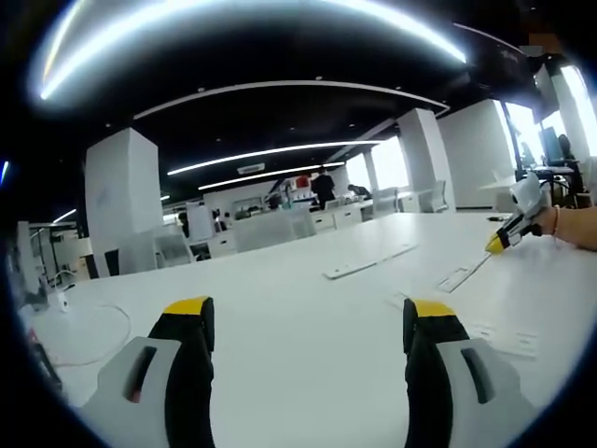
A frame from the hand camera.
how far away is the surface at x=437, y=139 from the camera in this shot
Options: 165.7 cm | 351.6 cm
351.6 cm
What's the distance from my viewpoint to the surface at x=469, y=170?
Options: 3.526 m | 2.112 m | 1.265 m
3.526 m
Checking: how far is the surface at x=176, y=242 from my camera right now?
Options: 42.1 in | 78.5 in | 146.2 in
78.5 in
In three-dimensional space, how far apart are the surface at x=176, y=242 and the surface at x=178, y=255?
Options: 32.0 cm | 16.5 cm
16.5 cm
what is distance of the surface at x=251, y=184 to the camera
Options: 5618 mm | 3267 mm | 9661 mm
5618 mm
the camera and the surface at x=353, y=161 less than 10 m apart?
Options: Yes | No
Yes
